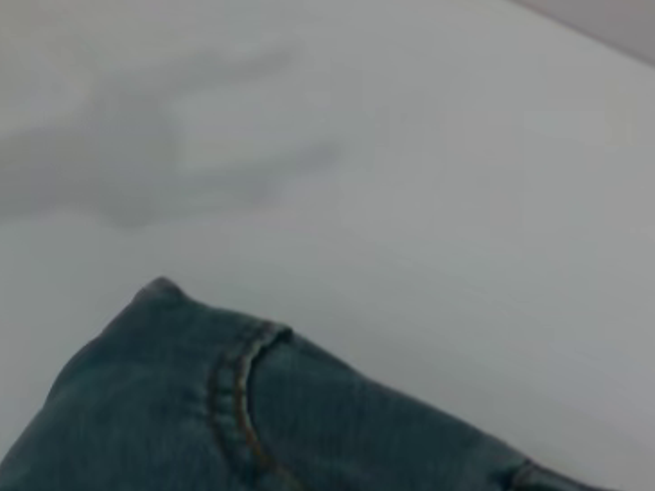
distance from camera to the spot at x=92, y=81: 448mm
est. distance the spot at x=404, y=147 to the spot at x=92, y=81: 138mm
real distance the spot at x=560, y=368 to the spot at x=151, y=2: 259mm
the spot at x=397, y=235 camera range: 368mm
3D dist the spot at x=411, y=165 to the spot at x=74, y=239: 123mm
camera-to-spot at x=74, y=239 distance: 385mm
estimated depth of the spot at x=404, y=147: 397mm
